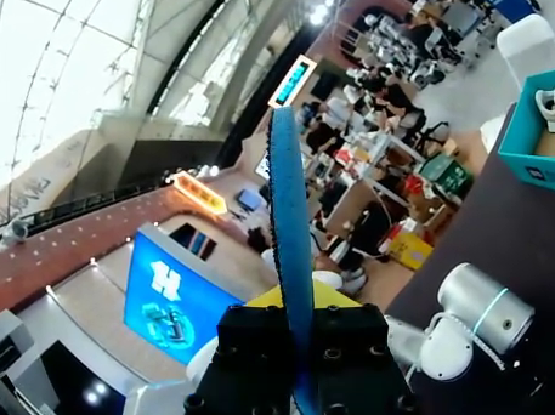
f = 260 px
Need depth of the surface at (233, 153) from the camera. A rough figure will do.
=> 6.5 m
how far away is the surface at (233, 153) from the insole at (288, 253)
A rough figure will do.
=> 6.7 m
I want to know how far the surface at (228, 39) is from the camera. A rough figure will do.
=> 5.0 m
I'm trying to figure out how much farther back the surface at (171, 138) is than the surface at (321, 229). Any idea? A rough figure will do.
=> 2.2 m
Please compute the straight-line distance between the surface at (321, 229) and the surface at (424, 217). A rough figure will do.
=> 1.5 m
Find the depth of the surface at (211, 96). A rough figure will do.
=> 5.6 m
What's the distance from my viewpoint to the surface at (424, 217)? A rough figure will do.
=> 1.9 m
